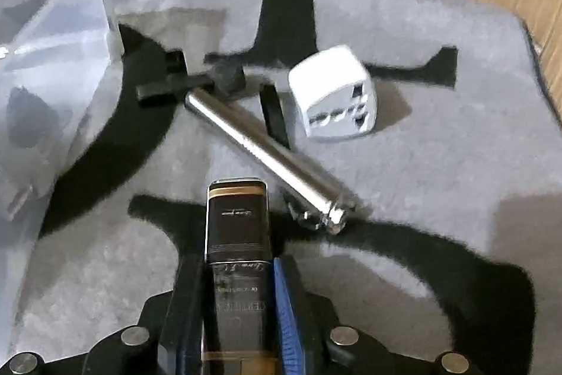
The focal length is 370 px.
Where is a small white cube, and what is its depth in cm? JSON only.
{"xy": [331, 88], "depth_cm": 15.7}
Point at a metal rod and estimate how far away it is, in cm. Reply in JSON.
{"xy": [278, 161], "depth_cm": 16.0}
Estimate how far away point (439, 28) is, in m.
0.23
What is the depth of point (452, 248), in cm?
13.6
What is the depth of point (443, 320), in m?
0.12
